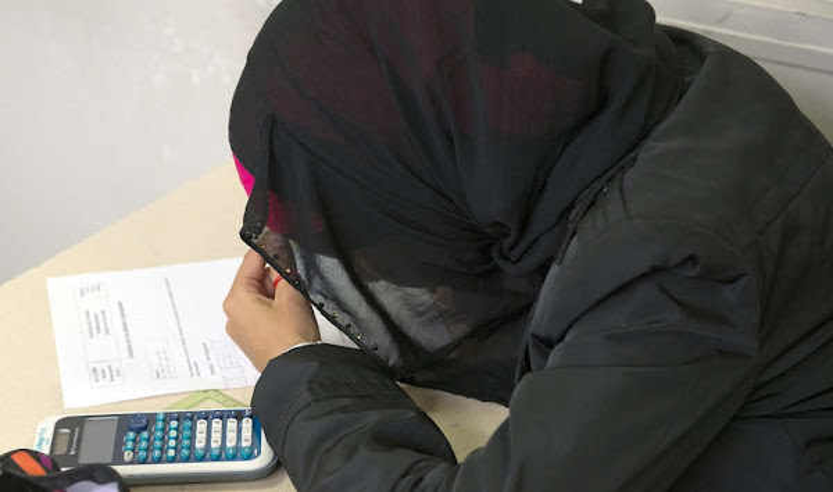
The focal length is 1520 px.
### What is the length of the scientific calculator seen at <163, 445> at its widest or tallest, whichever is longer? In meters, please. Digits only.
0.188

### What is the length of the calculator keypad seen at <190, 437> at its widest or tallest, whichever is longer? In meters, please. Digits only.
0.106

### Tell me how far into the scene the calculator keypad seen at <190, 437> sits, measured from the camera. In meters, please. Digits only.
1.194

